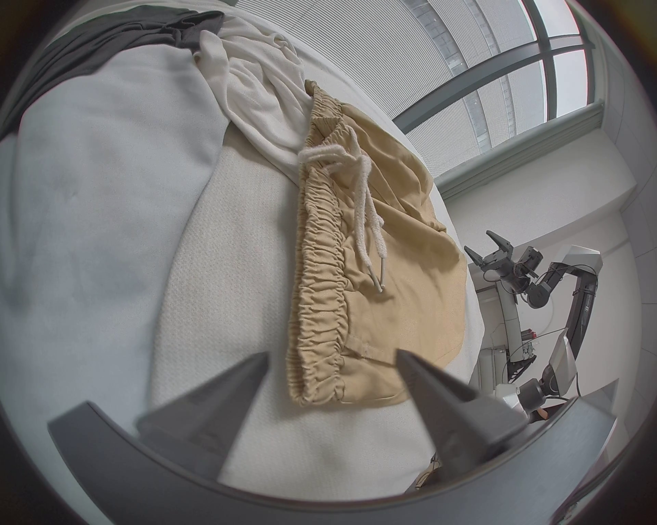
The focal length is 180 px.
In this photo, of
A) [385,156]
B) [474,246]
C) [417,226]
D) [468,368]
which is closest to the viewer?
[385,156]

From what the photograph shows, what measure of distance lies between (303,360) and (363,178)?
0.367 feet

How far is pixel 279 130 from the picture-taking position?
114 millimetres

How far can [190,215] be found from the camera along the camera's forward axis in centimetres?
7.1

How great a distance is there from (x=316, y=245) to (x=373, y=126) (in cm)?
13.9

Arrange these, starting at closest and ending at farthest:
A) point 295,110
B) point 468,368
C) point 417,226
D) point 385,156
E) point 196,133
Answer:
point 196,133
point 295,110
point 385,156
point 417,226
point 468,368

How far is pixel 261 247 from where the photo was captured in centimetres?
9.4

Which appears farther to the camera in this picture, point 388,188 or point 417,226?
point 417,226

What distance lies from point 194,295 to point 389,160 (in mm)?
193

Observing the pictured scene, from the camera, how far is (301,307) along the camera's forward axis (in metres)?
0.081

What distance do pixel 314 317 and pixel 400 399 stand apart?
12.2cm

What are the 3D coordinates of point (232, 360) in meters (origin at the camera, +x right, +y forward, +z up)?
(-0.041, 0.065, -0.042)

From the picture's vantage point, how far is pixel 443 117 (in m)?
0.947

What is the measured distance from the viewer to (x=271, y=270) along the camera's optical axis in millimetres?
93

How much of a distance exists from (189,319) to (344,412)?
0.098 meters

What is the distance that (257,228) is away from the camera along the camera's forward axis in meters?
0.096

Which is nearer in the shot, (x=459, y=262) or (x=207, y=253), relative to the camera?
(x=207, y=253)

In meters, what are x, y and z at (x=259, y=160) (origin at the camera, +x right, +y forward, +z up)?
(-0.048, 0.110, 0.073)

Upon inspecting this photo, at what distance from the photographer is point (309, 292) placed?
0.085m

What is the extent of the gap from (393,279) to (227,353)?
0.165 metres

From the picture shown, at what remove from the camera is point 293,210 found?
12.0 cm

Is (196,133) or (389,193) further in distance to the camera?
(389,193)

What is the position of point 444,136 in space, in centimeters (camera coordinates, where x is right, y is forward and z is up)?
(96.4, 109.8, 104.5)
